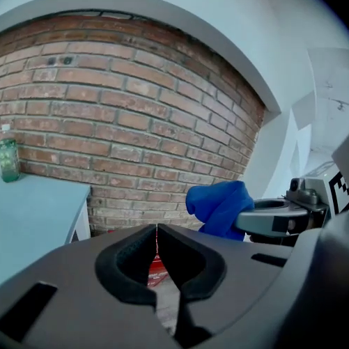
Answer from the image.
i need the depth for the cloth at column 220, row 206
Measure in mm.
Looks like 139 mm.

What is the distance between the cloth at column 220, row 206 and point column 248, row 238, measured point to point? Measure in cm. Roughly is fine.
They're about 98 cm apart.

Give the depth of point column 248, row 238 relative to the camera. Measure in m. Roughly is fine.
Roughly 0.75 m from the viewpoint.

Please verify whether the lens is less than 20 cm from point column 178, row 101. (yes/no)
no

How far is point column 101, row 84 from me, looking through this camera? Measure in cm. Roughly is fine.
It's roughly 23 cm from the lens.

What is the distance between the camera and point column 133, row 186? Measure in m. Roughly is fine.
Maybe 0.42 m.

